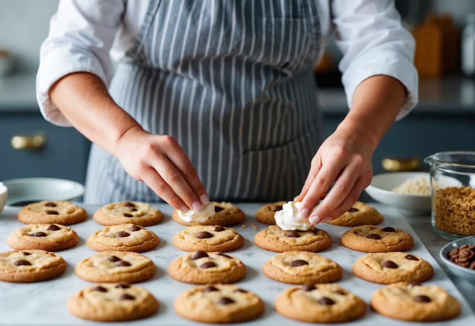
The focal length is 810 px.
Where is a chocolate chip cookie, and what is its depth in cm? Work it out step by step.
Position in the image: (112, 303)
Edges: (66, 303), (157, 303)
Size in the image = 157 - 66 = 91 px
Actual size ≈ 10.3 cm
Depth = focal length * actual size / size in the image = 810 * 10.3 / 91 = 91.7 cm
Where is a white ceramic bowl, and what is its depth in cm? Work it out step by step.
Position in the image: (396, 198)
Edges: (371, 182), (430, 204)
Size in the image = sqrt((430 - 371)^2 + (204 - 182)^2) = 63 px
Actual size ≈ 9.7 cm
Depth = focal length * actual size / size in the image = 810 * 9.7 / 63 = 124.7 cm
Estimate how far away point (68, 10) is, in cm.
124.8
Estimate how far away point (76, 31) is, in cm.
124.3
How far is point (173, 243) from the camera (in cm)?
111.2
